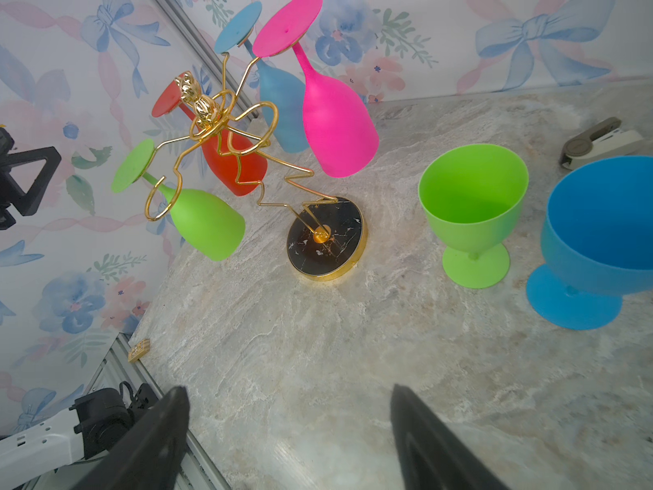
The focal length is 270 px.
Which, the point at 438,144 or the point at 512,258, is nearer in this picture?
the point at 512,258

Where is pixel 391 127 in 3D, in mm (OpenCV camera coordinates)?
(123, -219, 568)

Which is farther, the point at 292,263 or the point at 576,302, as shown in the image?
the point at 292,263

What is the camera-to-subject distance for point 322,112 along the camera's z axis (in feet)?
1.02

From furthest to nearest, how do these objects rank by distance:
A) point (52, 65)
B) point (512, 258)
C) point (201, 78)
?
point (201, 78) → point (52, 65) → point (512, 258)

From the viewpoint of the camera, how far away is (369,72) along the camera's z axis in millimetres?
583

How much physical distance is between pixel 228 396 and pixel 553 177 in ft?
1.90

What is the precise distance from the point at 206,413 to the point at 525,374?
1.567ft

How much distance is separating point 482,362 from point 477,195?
18.4 cm

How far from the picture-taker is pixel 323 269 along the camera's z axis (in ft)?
1.55

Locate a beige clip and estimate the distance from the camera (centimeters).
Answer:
(600, 142), 38.0 centimeters

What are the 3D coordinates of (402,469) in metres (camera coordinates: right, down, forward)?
(0.023, 0.067, 0.091)

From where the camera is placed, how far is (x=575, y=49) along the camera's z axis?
0.43 metres

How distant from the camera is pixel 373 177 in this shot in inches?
21.09

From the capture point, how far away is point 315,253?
493 mm

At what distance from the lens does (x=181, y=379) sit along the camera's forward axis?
0.53 m

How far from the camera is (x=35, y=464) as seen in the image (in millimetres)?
337

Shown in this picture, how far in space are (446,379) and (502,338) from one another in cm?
7.8
